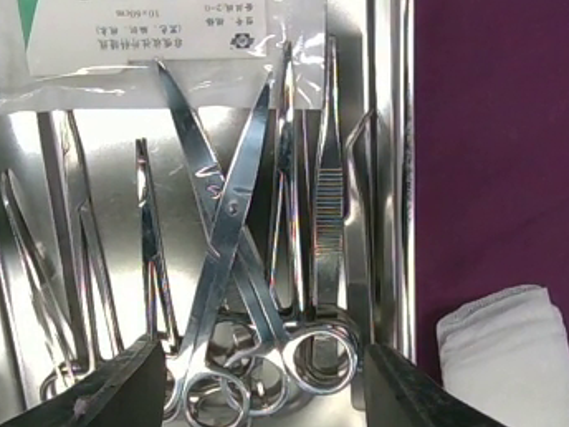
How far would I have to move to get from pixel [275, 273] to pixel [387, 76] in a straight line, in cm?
around 8.4 cm

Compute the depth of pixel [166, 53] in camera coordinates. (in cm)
around 22.3 cm

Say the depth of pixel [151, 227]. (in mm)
around 244 mm

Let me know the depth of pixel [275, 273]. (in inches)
around 9.5 in

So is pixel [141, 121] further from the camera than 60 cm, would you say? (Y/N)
N

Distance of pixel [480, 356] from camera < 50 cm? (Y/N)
Y

